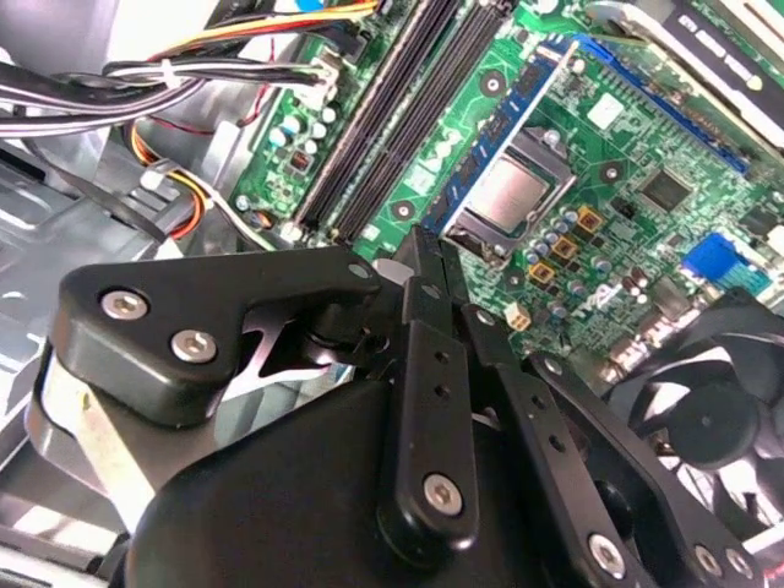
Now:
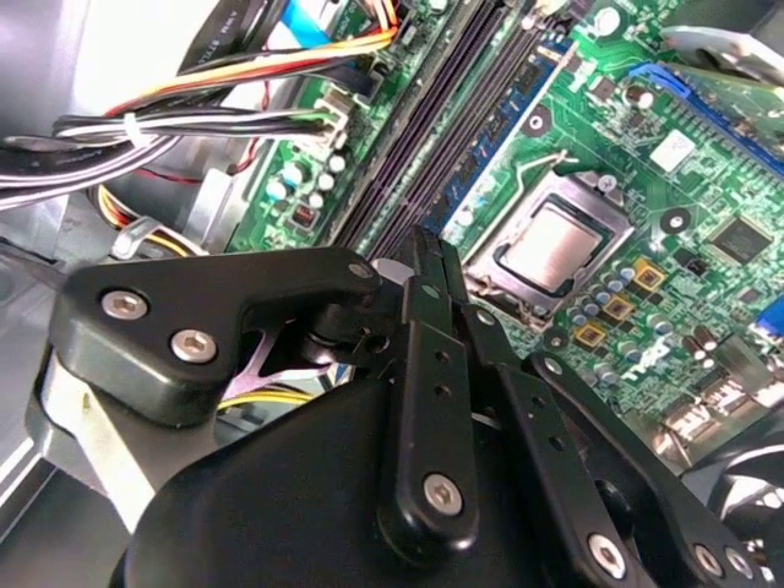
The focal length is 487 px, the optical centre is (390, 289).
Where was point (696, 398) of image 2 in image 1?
[636, 335]
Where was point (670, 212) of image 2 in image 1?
[606, 165]
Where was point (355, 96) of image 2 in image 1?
[344, 58]
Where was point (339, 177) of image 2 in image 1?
[331, 128]
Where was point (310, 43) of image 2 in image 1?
[308, 8]
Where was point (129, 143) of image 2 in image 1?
[164, 85]
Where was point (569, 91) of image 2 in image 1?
[519, 58]
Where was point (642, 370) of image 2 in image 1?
[589, 308]
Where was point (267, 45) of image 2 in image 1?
[275, 9]
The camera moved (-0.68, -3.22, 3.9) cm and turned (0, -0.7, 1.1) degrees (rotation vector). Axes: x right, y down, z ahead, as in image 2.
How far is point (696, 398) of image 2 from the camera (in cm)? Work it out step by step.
Match in image 1: (636, 335)
Lens distortion: small
Without the rotation = (636, 335) rotated by (0, 0.7, -1.1) degrees = (644, 330)
Disparity in y = 330 - 398 = -68 px
Pixels from centre = 330 - 289 = 41 px
Depth = (focal length * move down - pixels from centre * move ahead) / disparity = (487 * (-3.22) - 41 * 3.9) / (-68) = (-1568.14 - 159.9) / (-68) = -1728.04 / (-68) = 25.4 cm
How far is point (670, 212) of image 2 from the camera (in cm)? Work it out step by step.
Match in image 1: (606, 165)
Lens distortion: small
Without the rotation = (606, 165) rotated by (0, 0.7, -1.1) degrees = (611, 160)
Disparity in x = 611 - 670 = -59 px
Pixels from centre = 611 - 390 = 221 px
Depth = (focal length * move right - pixels from centre * move ahead) / disparity = (487 * (-0.68) - 221 * 3.9) / (-59) = (-331.16 - 861.9) / (-59) = -1193.06 / (-59) = 20.2 cm
